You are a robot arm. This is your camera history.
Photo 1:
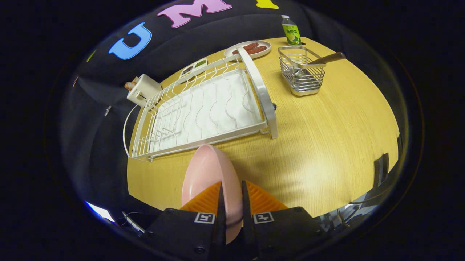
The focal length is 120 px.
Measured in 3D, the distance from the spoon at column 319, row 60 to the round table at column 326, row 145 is 0.177 metres.
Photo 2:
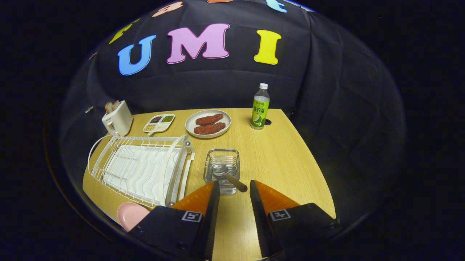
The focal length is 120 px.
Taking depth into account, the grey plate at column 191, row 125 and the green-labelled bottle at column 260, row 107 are 0.306 metres apart.
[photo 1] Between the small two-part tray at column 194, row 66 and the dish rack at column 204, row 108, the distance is 0.351 metres.
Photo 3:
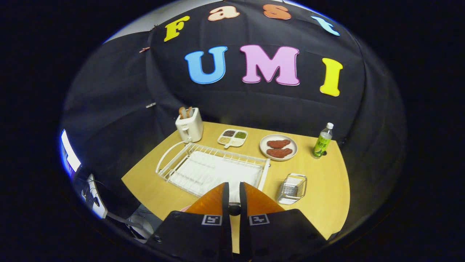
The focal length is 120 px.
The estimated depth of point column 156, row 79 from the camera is 0.788 metres.
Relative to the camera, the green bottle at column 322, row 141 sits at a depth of 0.435 metres.
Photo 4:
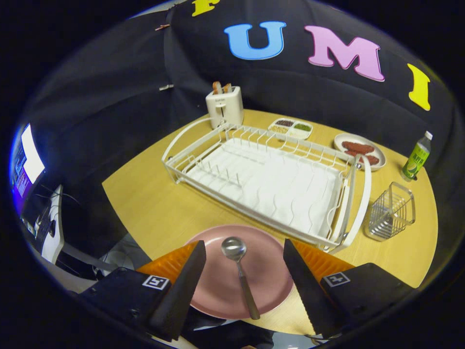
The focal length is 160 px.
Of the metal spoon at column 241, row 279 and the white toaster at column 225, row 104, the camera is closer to the metal spoon.
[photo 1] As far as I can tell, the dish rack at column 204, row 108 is 0.303 metres from the camera.
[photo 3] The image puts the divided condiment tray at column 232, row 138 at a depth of 0.681 metres.
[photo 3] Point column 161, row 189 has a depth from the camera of 0.397 metres.
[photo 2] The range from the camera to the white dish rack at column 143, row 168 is 0.290 metres.
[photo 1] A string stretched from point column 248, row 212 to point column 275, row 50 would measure 0.545 metres.
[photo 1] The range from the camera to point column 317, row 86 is 0.185 metres.
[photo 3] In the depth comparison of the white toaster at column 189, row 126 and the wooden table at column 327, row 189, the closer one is the wooden table.
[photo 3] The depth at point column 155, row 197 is 0.352 metres.
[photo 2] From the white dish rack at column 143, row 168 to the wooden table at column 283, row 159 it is 0.467 metres.
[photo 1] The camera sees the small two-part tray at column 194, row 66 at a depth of 0.459 metres.
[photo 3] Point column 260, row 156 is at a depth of 0.560 metres.
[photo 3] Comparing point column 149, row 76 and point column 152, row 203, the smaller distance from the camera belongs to point column 152, row 203.
